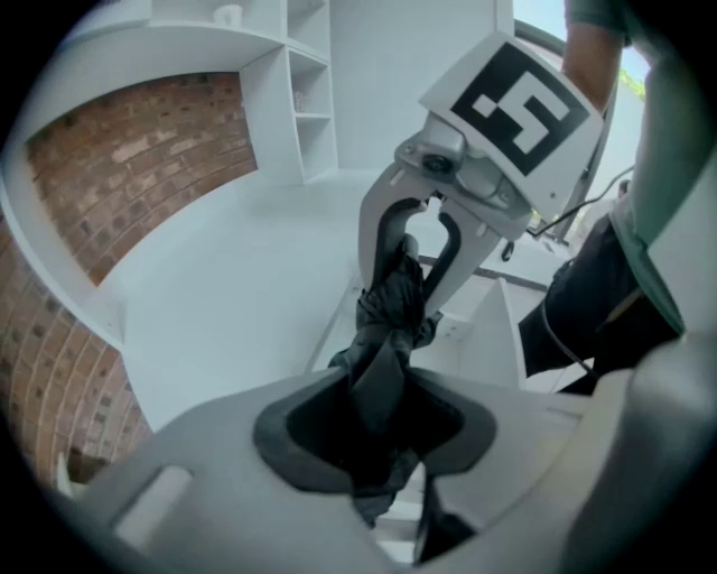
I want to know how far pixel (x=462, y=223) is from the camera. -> It's roughly 11cm from the lens.
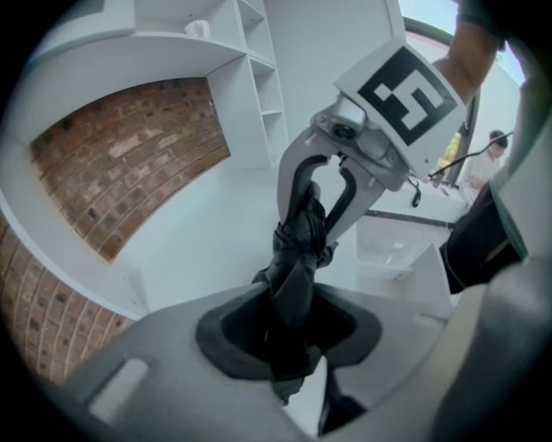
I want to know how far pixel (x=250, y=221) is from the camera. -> It's roughly 37cm from the lens.
